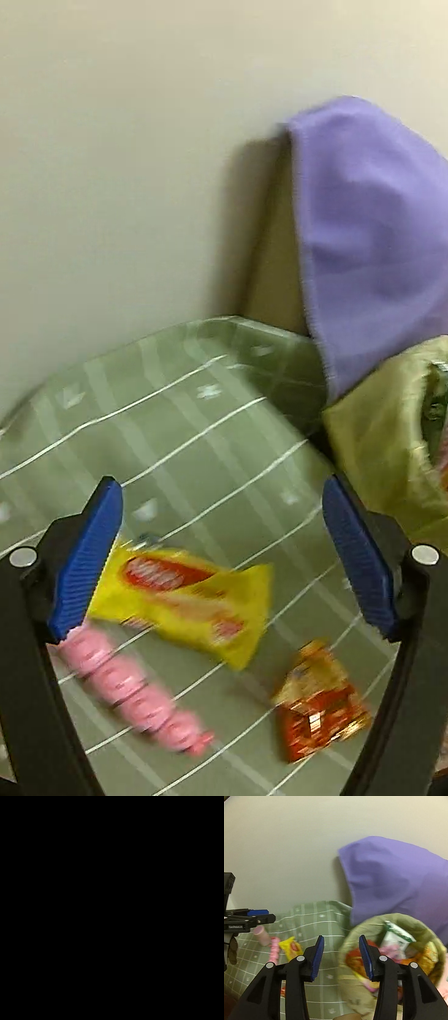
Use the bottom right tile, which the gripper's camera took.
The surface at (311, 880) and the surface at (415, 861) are 344 mm apart.
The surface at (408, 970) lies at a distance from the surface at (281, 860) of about 406 mm.
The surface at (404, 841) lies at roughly 265 mm from the camera.
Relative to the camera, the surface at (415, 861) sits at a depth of 224 mm.
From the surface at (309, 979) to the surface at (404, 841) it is 436 mm.
